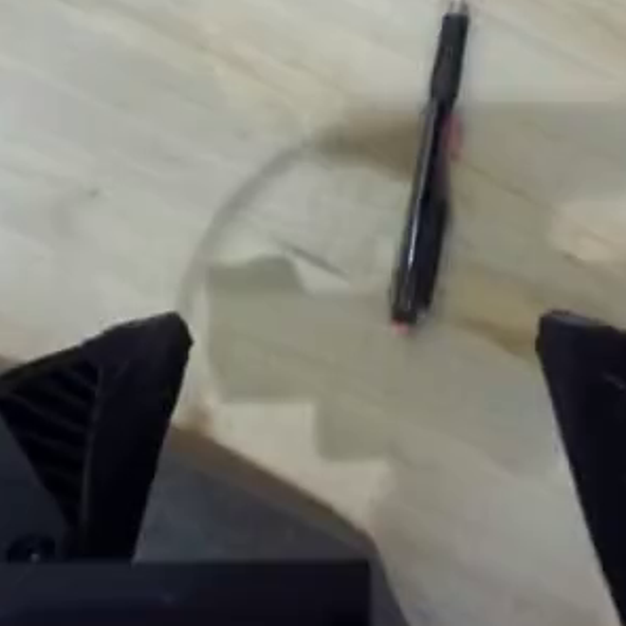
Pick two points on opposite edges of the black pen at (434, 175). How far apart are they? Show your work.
Real size ≈ 13.8 cm
Edge pixels: (406, 329), (466, 1)
Apparent size = √((466 - 406)² + (329 - 1)²) = 333 px
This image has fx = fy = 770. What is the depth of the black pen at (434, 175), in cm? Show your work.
Depth = focal length · real size / apparent size = 770 · 13.8 / 333 = 31.9 cm
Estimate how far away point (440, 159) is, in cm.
32.0
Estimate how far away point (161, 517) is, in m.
0.300
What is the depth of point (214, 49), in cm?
32.2
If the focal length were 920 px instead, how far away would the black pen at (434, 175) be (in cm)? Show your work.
Depth = focal length · real size / apparent size = 920 · 13.8 / 333 = 38.1 cm
